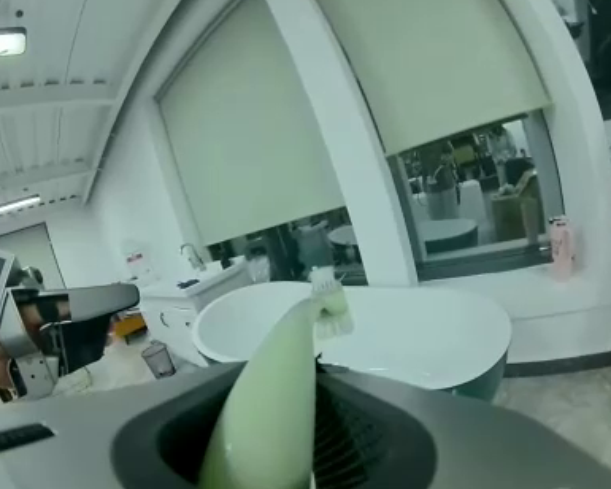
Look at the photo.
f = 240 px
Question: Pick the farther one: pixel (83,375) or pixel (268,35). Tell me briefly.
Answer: Looks like pixel (83,375).

